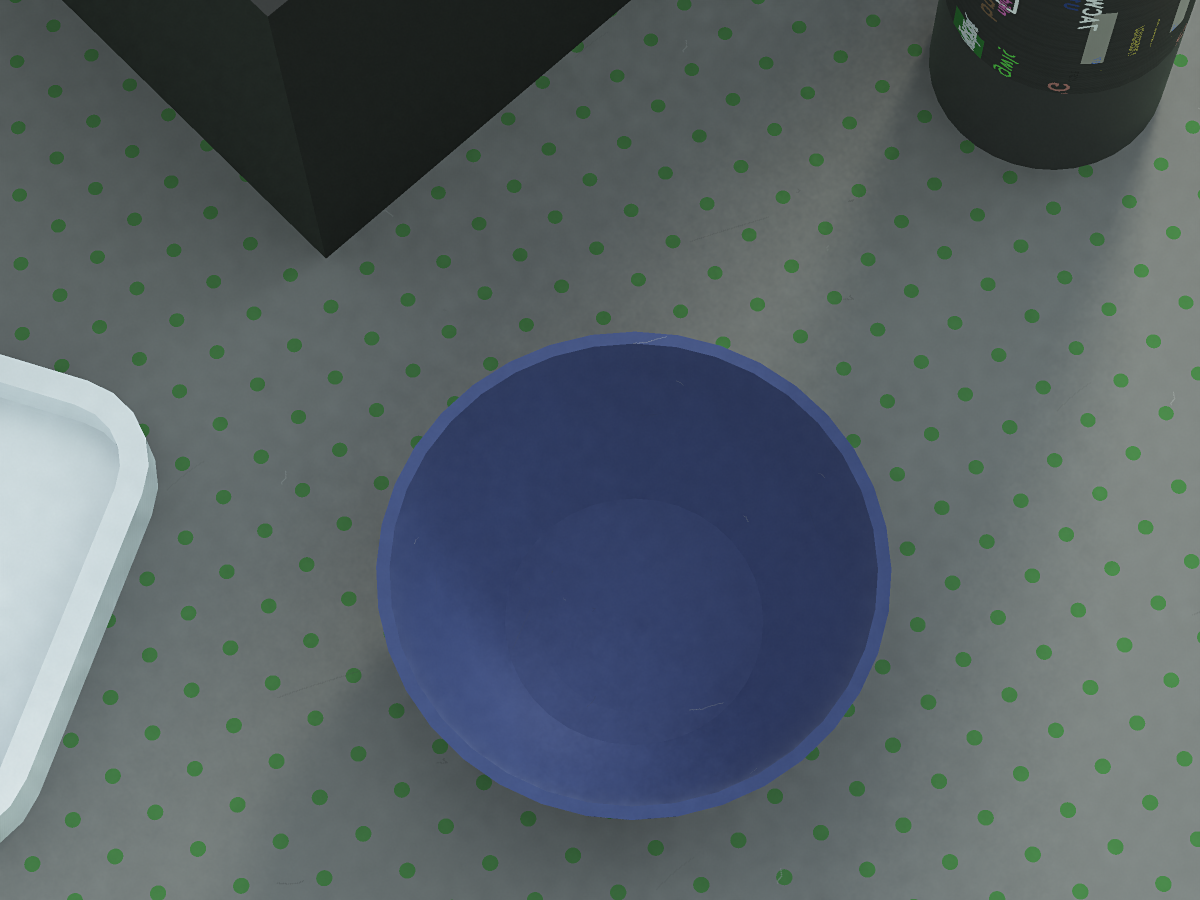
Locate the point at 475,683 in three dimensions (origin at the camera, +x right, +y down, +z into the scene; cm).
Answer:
(-2.9, 5.4, 66.7)

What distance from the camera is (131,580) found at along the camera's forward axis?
0.692m

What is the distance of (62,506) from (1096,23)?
268mm

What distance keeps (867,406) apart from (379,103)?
0.139m

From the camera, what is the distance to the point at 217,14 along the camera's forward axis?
0.640 metres

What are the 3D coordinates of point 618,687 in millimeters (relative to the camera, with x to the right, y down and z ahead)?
(4, 55, 677)

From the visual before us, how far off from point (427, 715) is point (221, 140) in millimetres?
169

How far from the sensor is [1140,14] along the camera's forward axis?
0.659 metres

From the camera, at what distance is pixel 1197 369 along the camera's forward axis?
70.8cm

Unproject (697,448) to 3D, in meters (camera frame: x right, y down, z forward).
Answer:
(0.023, 0.000, 0.686)

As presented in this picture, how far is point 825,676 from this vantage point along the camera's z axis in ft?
2.154

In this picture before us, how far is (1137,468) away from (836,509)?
0.271 ft

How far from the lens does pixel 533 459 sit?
684mm

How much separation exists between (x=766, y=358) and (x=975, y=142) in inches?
3.11

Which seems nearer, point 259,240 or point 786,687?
point 786,687

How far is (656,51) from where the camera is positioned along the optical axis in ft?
2.434

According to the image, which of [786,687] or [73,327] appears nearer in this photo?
[786,687]

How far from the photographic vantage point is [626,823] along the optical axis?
2.195ft

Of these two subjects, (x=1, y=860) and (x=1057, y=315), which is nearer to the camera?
(x=1, y=860)

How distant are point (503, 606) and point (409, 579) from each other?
1.27 inches

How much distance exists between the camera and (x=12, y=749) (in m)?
0.662
